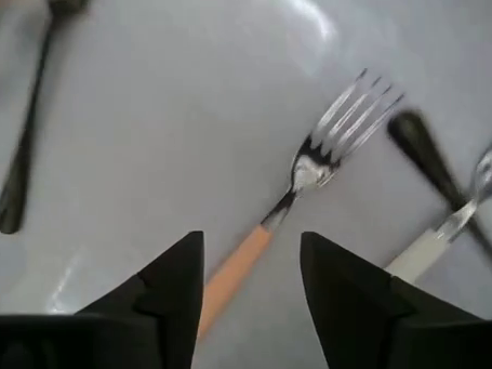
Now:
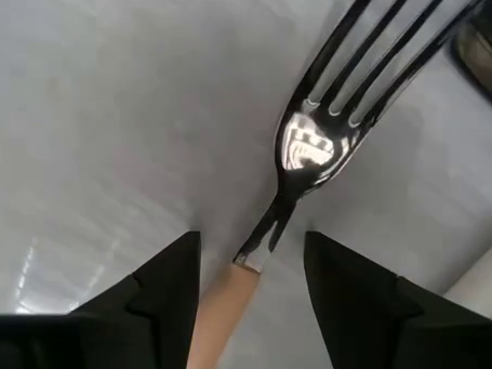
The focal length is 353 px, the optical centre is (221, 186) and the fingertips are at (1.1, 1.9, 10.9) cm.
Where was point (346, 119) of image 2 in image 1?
[329, 159]
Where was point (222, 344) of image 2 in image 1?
[237, 287]
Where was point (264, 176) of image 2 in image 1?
[280, 182]
